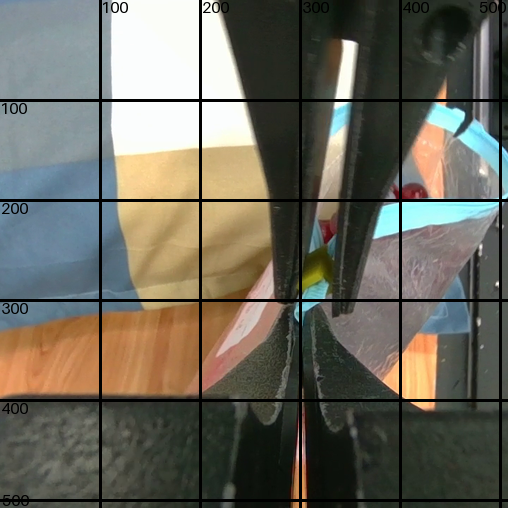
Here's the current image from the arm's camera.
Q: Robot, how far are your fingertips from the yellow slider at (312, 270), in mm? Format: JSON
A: {"answer_mm": 29}
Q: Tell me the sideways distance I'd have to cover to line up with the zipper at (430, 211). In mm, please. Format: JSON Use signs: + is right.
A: {"right_mm": 44}
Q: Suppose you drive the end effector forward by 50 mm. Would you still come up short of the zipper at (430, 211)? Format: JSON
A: {"answer": false}
